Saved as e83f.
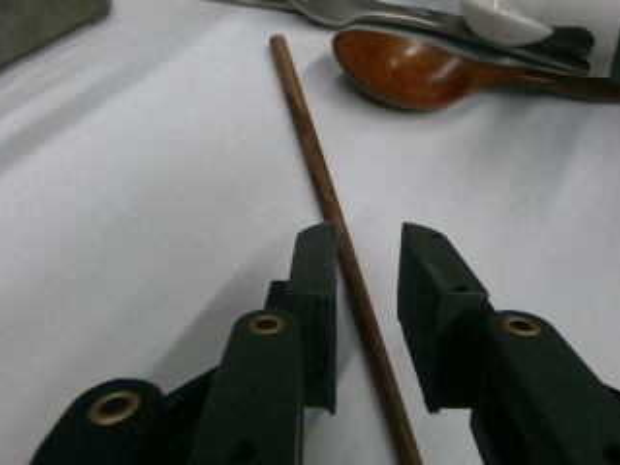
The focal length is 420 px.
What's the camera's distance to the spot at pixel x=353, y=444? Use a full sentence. Looking through the camera, the spot at pixel x=353, y=444 is about 11.0 centimeters away.
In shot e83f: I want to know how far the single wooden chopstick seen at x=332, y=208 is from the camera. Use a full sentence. Seen from the camera, the single wooden chopstick seen at x=332, y=208 lies at a depth of 14.1 centimeters.
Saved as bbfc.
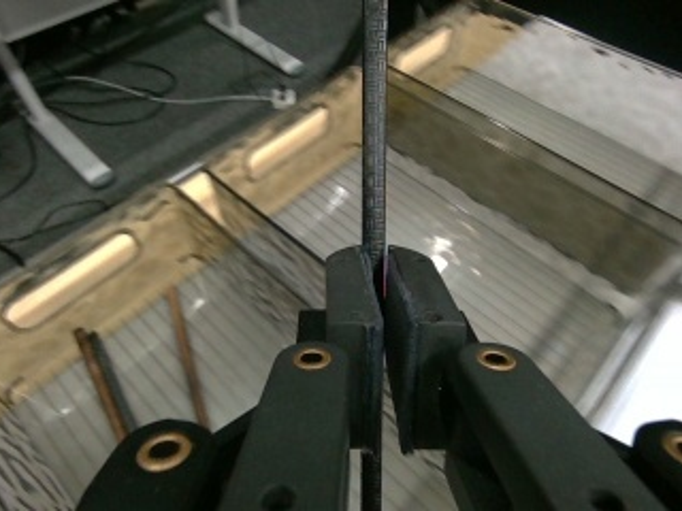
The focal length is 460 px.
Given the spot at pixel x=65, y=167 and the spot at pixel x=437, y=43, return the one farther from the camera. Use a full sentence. Comparing the spot at pixel x=437, y=43 and the spot at pixel x=65, y=167, the more distant object is the spot at pixel x=65, y=167.
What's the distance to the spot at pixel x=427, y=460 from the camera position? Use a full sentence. As far as I can tell, the spot at pixel x=427, y=460 is 26.2 centimeters from the camera.
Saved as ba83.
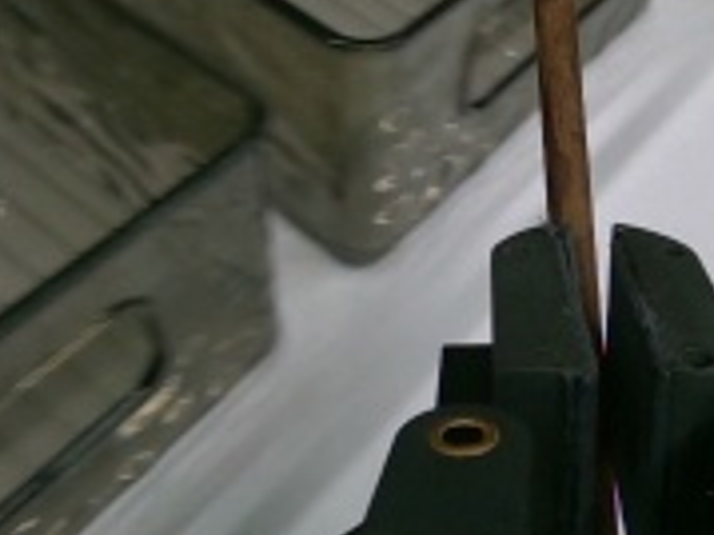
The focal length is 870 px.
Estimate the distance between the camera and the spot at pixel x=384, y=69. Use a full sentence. From the viewpoint of this photo, the spot at pixel x=384, y=69 is 16.7 centimeters away.
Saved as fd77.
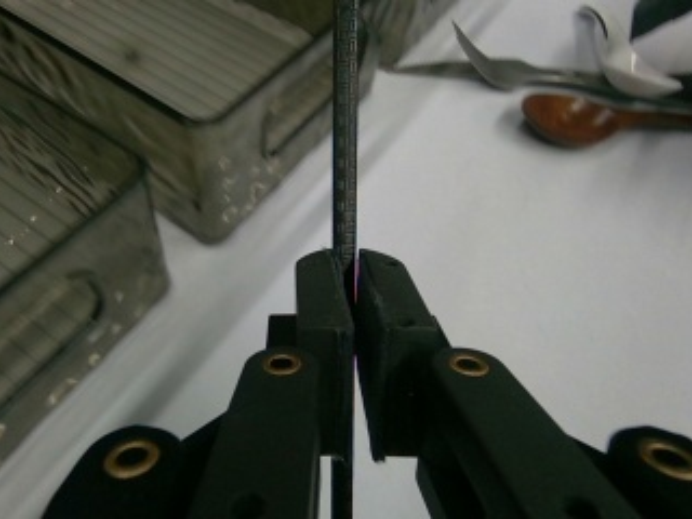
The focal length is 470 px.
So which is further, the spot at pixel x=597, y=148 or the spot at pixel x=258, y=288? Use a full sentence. Given the spot at pixel x=597, y=148 and the spot at pixel x=258, y=288, the farther one from the lens is the spot at pixel x=597, y=148.
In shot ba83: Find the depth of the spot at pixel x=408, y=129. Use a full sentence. Along the camera's viewing axis, the spot at pixel x=408, y=129 is 19.1 centimeters out.
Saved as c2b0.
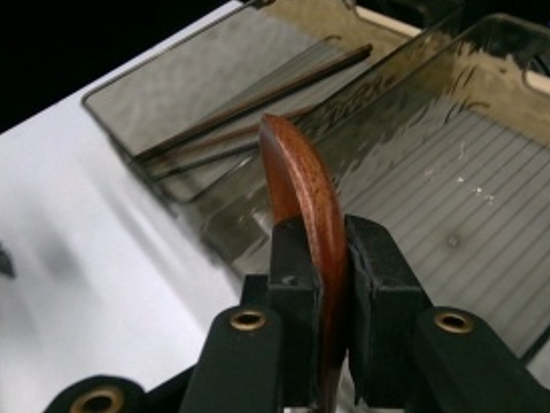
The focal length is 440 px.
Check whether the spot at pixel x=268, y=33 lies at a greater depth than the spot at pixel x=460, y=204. yes
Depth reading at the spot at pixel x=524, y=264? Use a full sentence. In camera coordinates, the spot at pixel x=524, y=264 has a depth of 26.2 centimeters.
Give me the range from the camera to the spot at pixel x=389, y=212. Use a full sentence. The distance from the camera to the spot at pixel x=389, y=212 is 30.8 centimeters.
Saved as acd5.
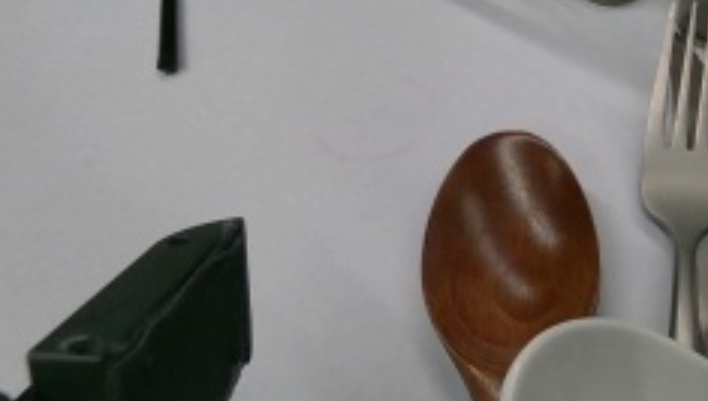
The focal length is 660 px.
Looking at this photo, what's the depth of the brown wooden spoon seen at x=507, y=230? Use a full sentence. The brown wooden spoon seen at x=507, y=230 is at a depth of 14.8 centimeters.
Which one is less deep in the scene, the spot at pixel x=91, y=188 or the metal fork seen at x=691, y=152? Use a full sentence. Looking at the spot at pixel x=91, y=188 and the metal fork seen at x=691, y=152, the camera sits closer to the metal fork seen at x=691, y=152.
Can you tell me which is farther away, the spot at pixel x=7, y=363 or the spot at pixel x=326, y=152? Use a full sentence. Given the spot at pixel x=7, y=363 and the spot at pixel x=326, y=152, the farther one from the lens is the spot at pixel x=326, y=152.
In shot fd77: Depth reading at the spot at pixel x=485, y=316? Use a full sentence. The spot at pixel x=485, y=316 is at a depth of 22.3 centimeters.
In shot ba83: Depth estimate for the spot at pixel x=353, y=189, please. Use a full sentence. The spot at pixel x=353, y=189 is at a depth of 20.0 centimeters.
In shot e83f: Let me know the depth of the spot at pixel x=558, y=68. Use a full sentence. Looking through the camera, the spot at pixel x=558, y=68 is about 20.4 centimeters away.
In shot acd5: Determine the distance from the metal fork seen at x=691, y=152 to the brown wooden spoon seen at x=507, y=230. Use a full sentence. The actual distance between the metal fork seen at x=691, y=152 and the brown wooden spoon seen at x=507, y=230 is close to 5.8 centimeters.
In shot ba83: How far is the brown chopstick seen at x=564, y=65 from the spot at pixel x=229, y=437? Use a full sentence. The segment joining the brown chopstick seen at x=564, y=65 and the spot at pixel x=229, y=437 has a length of 12.5 centimeters.
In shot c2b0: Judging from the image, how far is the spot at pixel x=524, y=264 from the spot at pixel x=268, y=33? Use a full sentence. The distance from the spot at pixel x=524, y=264 to the spot at pixel x=268, y=33 is 29.4 centimeters.
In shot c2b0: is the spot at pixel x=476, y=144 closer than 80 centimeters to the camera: yes
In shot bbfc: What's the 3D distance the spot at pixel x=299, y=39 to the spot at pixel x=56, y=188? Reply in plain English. Straight-line distance, the spot at pixel x=299, y=39 to the spot at pixel x=56, y=188: 95.7 centimeters.
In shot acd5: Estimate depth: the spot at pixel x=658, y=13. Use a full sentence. The image puts the spot at pixel x=658, y=13 at a depth of 21.2 centimeters.
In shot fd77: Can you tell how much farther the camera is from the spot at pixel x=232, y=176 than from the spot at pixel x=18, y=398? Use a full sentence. Along the optical axis, the spot at pixel x=232, y=176 is offset behind the spot at pixel x=18, y=398 by 4.4 centimeters.
